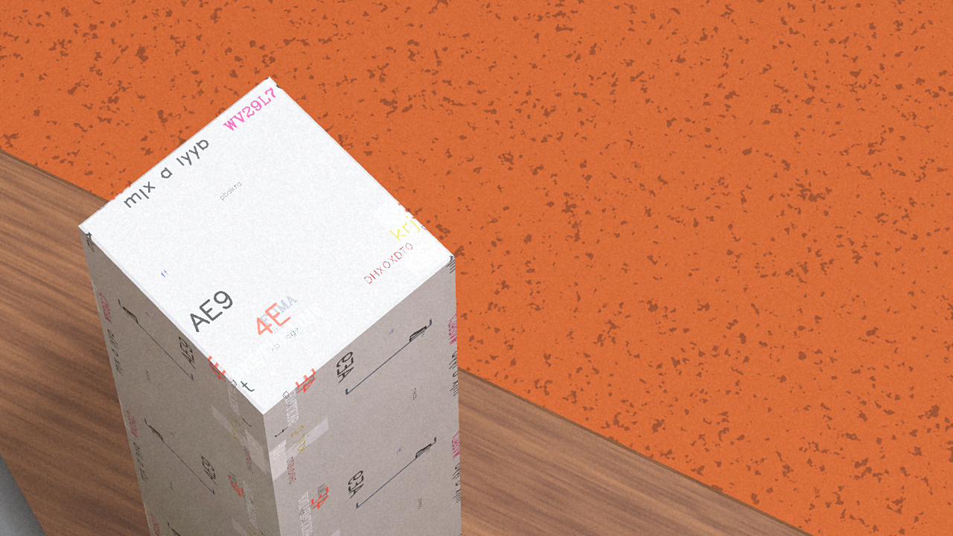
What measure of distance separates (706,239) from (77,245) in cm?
102.6

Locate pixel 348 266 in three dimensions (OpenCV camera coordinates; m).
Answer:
(-0.032, 0.000, 0.866)

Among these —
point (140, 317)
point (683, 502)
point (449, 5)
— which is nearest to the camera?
point (140, 317)

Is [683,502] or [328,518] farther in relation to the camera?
[683,502]

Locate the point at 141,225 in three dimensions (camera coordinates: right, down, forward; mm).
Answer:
(-84, -11, 871)

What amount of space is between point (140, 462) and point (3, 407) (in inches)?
3.87

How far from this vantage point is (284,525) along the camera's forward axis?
0.915 meters

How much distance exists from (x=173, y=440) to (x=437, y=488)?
8.3 cm

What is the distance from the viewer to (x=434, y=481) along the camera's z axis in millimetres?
979

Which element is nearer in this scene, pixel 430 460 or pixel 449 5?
pixel 430 460

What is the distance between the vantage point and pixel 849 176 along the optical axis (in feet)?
6.944

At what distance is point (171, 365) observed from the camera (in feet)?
2.923

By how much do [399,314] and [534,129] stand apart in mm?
1269

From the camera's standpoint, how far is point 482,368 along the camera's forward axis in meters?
2.060

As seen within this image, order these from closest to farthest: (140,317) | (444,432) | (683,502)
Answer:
(140,317) < (444,432) < (683,502)

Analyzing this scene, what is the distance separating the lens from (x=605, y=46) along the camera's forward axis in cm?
215.8

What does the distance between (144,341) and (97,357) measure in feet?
0.642

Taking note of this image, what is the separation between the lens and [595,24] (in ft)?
7.104

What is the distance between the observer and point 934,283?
6.837 ft

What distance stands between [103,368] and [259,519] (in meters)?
0.175

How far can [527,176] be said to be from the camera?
6.948 feet

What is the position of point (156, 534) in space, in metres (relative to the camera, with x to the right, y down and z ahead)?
(-0.096, 0.080, 1.047)
